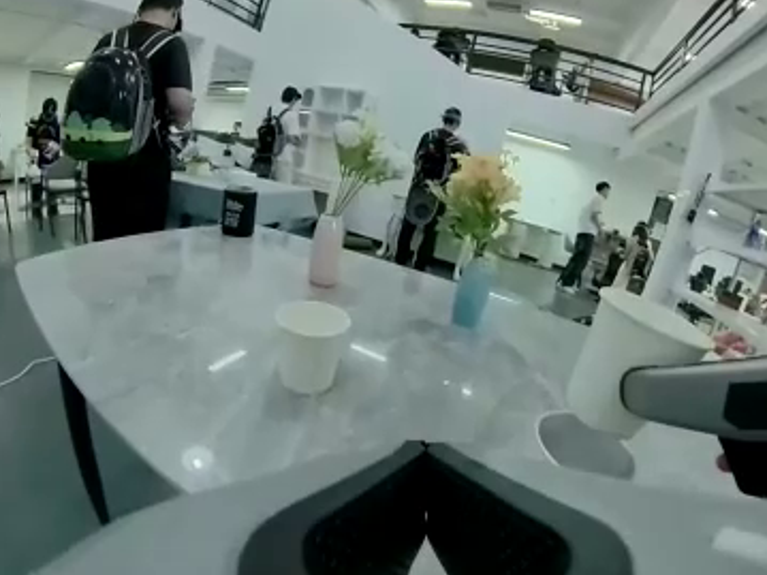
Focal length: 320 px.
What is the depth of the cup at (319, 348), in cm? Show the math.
Physical span ≈ 5.7 cm
Opposite edges: (280, 348), (342, 348)
Span in the image = 342 − 280 = 62 px
Depth = focal length × physical span ÷ span in the image = 320 × 5.7 ÷ 62 = 29.4 cm
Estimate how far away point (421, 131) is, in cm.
364.0
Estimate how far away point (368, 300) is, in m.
0.56
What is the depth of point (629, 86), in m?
4.18
